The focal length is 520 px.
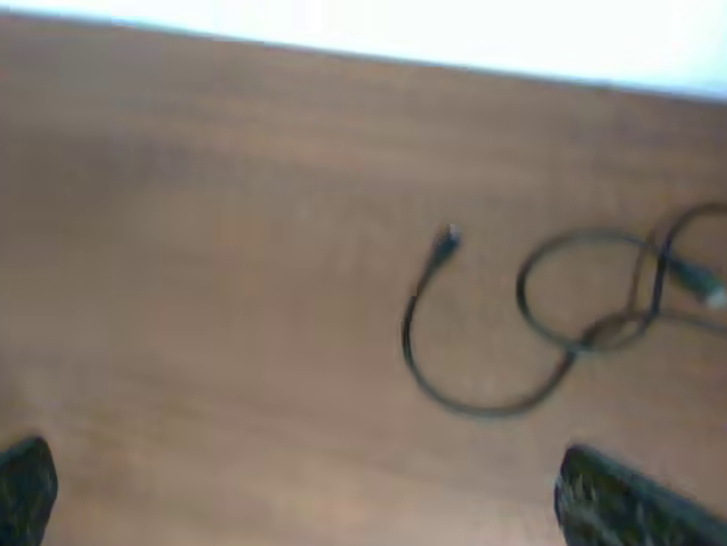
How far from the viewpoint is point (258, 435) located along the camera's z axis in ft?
1.321

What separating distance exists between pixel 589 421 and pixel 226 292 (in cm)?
31.6

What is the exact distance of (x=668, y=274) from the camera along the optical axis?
1.576 feet

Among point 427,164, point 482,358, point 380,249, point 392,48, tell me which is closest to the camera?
point 482,358

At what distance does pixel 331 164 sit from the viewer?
0.501 m

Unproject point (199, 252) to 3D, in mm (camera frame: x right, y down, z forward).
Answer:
(-149, -19, 457)

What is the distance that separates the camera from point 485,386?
1.416 feet

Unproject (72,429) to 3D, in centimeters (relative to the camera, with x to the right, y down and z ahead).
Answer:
(-23.5, 12.6, 39.2)

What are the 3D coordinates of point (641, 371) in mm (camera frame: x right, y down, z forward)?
(226, 81, 445)

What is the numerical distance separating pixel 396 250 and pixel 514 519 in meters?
0.233

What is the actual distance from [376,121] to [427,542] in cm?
37.8

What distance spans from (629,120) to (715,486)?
1.111 feet

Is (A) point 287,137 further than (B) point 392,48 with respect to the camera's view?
No

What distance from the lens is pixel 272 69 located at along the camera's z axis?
0.541 meters

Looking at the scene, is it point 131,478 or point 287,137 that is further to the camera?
point 287,137

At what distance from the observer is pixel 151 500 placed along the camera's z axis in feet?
1.243

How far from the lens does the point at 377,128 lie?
1.709ft

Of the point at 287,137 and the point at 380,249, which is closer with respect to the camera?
the point at 380,249

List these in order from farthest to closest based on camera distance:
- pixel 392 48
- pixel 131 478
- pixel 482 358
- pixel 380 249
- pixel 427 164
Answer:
1. pixel 392 48
2. pixel 427 164
3. pixel 380 249
4. pixel 482 358
5. pixel 131 478

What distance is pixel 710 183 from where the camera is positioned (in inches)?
20.46

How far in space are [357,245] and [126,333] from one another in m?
0.216

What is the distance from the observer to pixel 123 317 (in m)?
0.430

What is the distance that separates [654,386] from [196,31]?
0.564 metres
